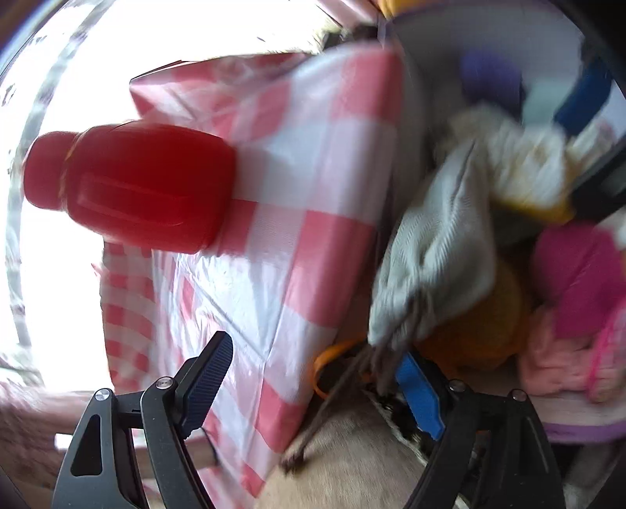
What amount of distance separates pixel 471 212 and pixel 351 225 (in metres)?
0.056

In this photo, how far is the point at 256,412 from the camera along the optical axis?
153 millimetres

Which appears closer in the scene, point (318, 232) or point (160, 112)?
point (318, 232)

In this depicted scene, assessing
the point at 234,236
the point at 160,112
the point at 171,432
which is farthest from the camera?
the point at 160,112

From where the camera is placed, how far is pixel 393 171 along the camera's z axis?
11.6cm

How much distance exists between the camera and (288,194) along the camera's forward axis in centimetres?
14.3

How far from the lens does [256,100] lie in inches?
7.61

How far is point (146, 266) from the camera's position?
1.650 ft

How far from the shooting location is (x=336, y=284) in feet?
0.386

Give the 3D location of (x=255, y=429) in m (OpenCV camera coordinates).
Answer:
(-0.041, 0.123, 0.154)

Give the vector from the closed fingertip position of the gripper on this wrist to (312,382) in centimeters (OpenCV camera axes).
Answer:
(0.2, 2.9, -0.5)

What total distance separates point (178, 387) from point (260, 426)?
10.9 centimetres

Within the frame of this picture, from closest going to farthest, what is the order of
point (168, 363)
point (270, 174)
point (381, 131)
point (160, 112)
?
point (381, 131)
point (270, 174)
point (160, 112)
point (168, 363)

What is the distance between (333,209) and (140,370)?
2.329 ft

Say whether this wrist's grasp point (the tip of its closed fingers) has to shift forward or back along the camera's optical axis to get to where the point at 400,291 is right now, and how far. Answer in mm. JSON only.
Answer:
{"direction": "back", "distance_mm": 50}

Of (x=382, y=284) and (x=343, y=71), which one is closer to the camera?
(x=382, y=284)

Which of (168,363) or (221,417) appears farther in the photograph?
(168,363)

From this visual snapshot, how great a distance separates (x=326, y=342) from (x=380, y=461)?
0.244 feet

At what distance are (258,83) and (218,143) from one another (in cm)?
7.2

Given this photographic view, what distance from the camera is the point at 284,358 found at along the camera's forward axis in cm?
13.4

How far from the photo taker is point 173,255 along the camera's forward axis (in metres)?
0.354

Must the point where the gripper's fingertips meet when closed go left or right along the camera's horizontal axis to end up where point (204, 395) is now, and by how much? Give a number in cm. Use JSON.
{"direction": "left", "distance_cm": 4.0}

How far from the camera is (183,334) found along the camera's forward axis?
0.287 m

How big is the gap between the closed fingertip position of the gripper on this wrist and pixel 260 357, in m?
0.045

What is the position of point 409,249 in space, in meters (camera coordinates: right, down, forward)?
(0.037, -0.008, 0.083)

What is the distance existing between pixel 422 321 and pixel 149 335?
66.4 cm

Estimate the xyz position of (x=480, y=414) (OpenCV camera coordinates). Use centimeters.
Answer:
(5.4, 4.5, 5.1)
